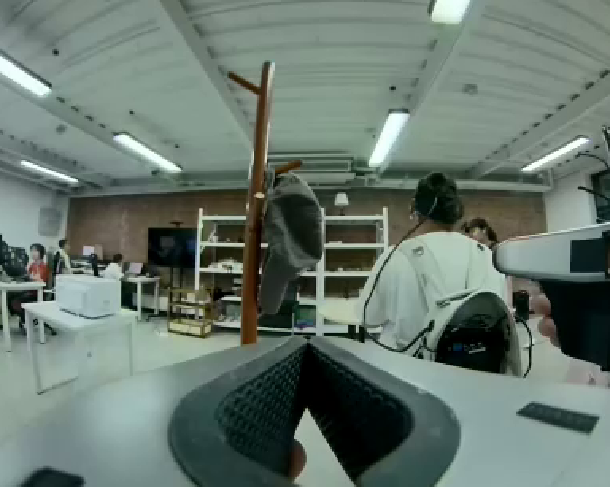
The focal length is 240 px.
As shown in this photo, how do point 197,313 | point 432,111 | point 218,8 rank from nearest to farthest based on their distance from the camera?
point 218,8, point 432,111, point 197,313

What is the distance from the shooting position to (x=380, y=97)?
2.144 metres

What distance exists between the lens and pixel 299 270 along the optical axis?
453 millimetres

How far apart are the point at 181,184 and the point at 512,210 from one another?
6.228 meters

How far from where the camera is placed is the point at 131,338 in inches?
64.09

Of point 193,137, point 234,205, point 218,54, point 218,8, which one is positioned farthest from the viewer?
point 234,205

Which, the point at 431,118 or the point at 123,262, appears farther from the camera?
the point at 123,262

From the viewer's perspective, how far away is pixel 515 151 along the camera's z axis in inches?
107.13

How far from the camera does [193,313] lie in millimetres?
3561

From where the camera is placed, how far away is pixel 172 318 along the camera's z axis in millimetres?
3611

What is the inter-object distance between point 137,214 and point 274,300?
193.01 inches

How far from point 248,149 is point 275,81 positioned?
1.338 m

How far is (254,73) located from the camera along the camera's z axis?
1839mm

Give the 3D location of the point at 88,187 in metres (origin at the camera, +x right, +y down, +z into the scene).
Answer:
(-4.731, -1.121, 4.073)

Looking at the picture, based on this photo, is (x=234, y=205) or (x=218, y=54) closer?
(x=218, y=54)

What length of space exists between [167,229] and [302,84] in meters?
3.376

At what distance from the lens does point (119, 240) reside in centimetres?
403.7

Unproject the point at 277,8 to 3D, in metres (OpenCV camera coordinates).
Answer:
(-0.185, -1.564, 1.170)

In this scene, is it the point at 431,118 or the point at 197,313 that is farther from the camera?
the point at 197,313

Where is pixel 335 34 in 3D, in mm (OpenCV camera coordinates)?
(235, -1545, 1392)

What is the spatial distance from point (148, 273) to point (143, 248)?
49.7 cm

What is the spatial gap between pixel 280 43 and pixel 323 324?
304.7cm

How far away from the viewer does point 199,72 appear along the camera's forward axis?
156.2cm
